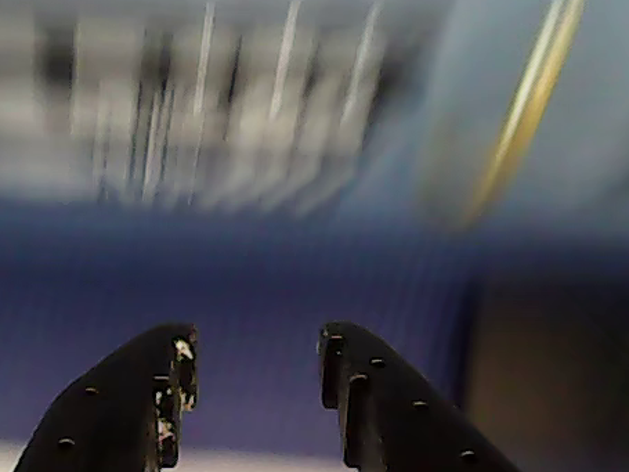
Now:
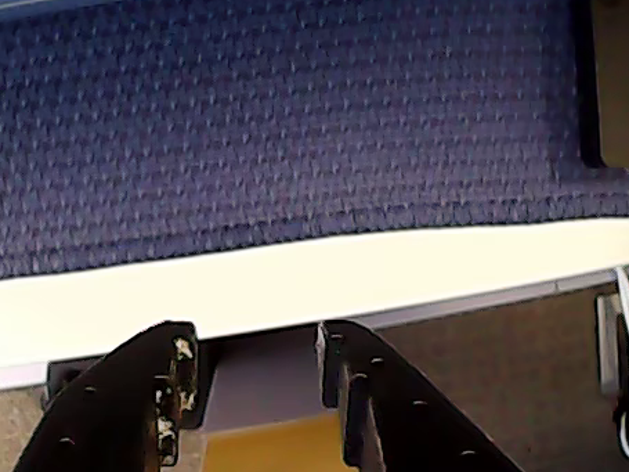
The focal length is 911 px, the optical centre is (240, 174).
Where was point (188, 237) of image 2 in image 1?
out of view
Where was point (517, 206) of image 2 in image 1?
out of view
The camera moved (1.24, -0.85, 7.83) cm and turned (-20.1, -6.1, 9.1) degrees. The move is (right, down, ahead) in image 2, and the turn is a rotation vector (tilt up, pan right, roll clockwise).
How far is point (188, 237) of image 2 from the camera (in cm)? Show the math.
Same point in image 1: out of view, so can't triangulate
Estimated depth ≈ 40.2 cm
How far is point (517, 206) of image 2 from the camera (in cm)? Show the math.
Same point in image 1: out of view, so can't triangulate
Estimated depth ≈ 40.2 cm
